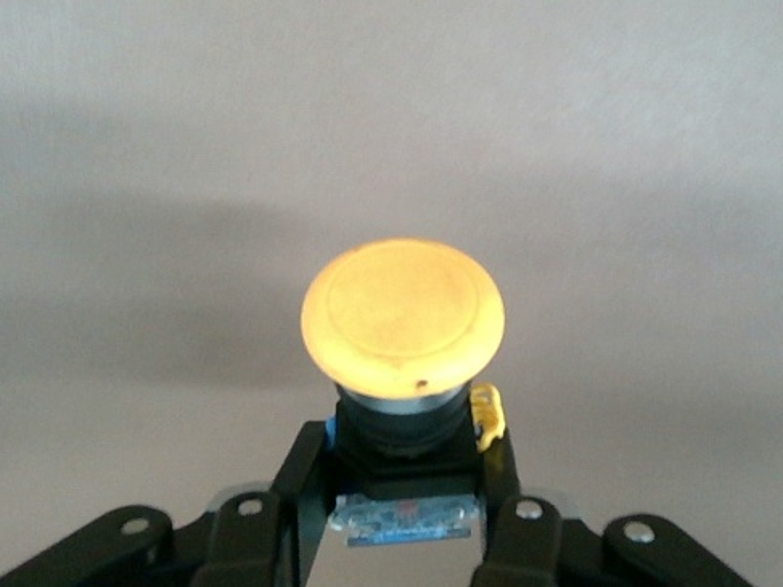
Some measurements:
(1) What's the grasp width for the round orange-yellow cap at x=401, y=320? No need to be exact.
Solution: 0.04 m
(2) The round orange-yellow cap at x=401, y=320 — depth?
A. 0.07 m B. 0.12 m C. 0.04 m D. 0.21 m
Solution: B. 0.12 m
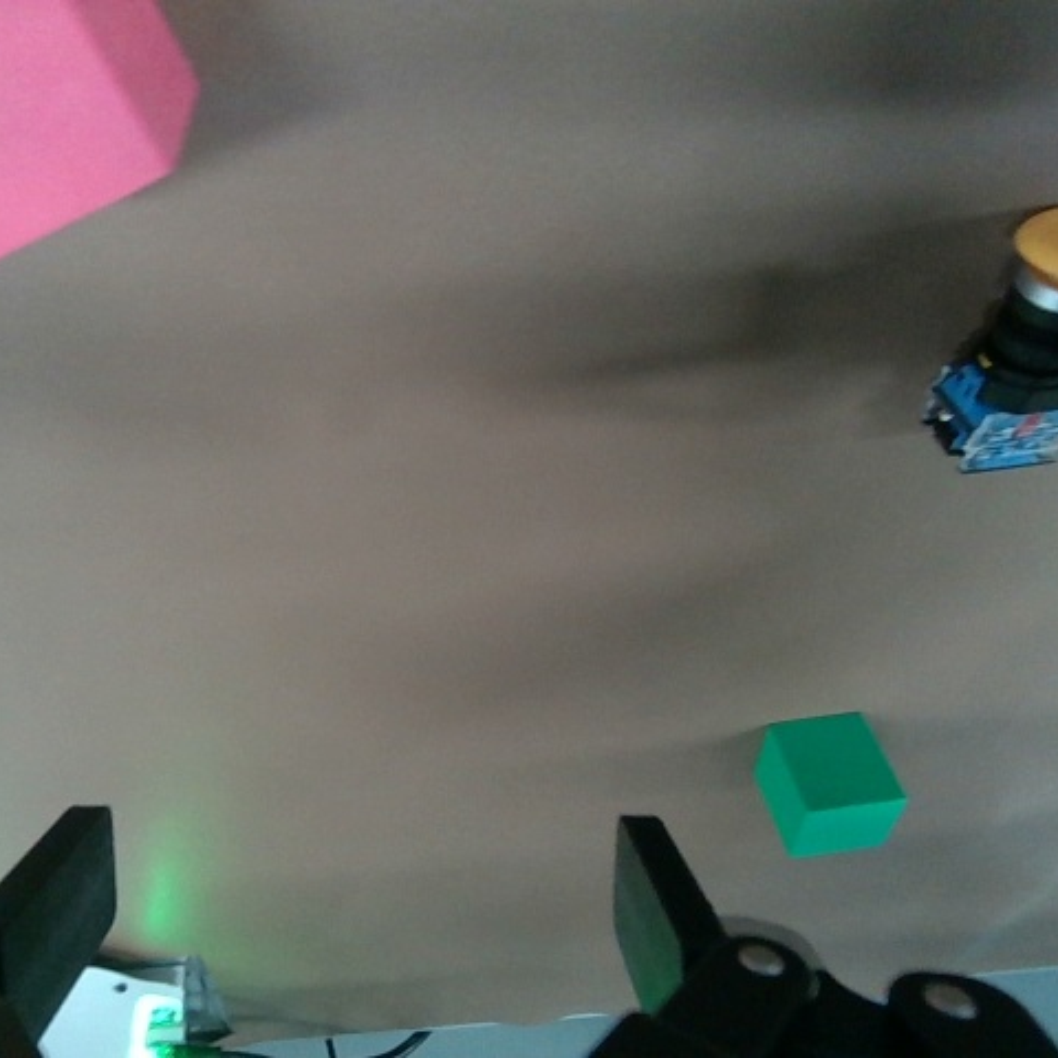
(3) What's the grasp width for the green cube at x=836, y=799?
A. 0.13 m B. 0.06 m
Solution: B. 0.06 m
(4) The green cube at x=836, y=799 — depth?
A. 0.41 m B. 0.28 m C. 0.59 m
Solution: A. 0.41 m
